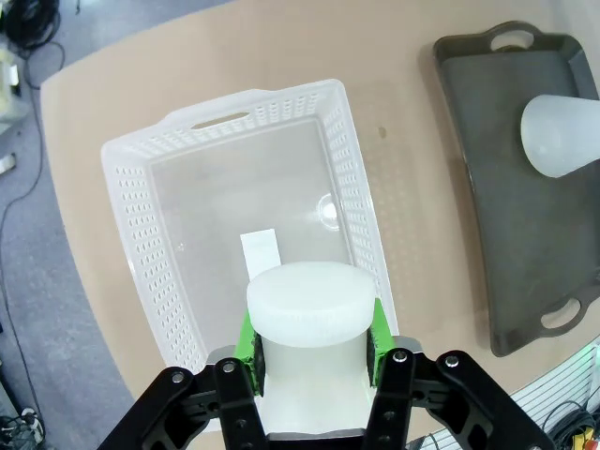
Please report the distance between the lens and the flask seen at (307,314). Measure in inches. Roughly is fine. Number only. 4
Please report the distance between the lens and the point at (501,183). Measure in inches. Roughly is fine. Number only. 14
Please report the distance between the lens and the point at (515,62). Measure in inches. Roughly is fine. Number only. 13
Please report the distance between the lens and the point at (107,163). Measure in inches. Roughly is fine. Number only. 10
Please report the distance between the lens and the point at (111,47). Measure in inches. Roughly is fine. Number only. 12
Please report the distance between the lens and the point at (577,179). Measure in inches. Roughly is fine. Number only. 14
